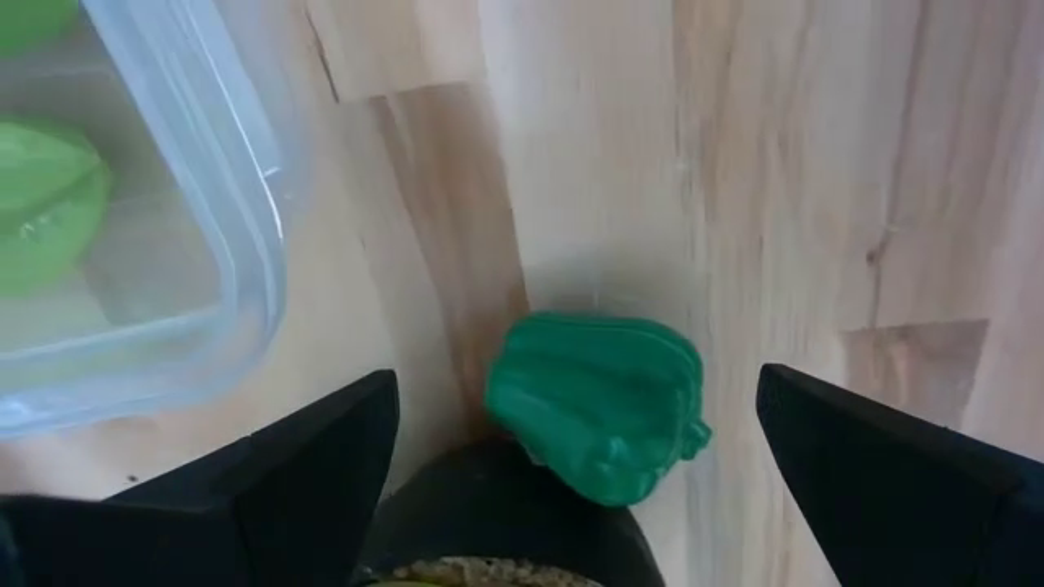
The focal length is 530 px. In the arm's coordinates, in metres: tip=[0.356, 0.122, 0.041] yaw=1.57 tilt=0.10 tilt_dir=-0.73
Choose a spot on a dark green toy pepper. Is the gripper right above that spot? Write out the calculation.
Dark green toy pepper: pixel (601, 405)
Where the gripper would land: (574, 334)
Gap right in the image: about 0.006 m
Gap up in the image: about -0.012 m
Image right, in the arm's axes = (cos(yaw), sin(yaw)) = (cos(1.57), sin(1.57)) = (0.001, 1.000)
Image up, in the arm's axes = (-sin(yaw), cos(yaw)) = (-1.000, 0.001)
Move = gap right * image right + gap up * image up = 0.006 * (0.001, 1.000) + (-0.012) * (-1.000, 0.001) = (0.012, 0.006) m
New position = tip + move = (0.356, 0.122) + (0.012, 0.006) = (0.368, 0.128) m
Length of the move = sqrt(0.012^2 + 0.006^2) = 0.013 m
Lined up (within 0.02 m)? 0.013 < 0.02, so yes
